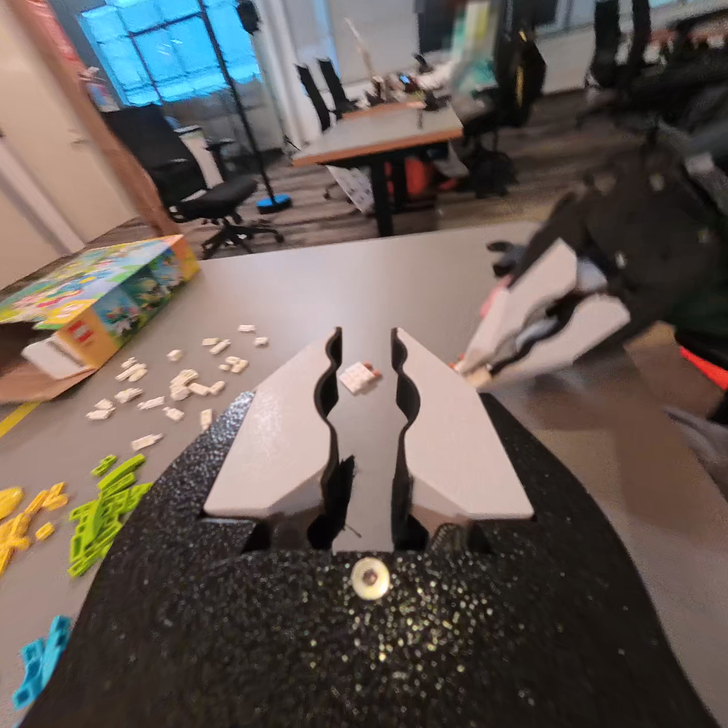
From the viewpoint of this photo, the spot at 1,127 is 295.6 cm away.
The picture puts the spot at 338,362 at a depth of 10.8 cm.
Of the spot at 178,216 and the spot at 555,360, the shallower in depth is the spot at 555,360.
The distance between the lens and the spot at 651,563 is 15.4 cm.
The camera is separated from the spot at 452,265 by 40.2 cm.
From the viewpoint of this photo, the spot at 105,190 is 386.7 cm away.
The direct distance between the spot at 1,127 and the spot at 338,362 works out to 497.1 cm.
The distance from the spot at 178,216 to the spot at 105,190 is 273.5 cm.
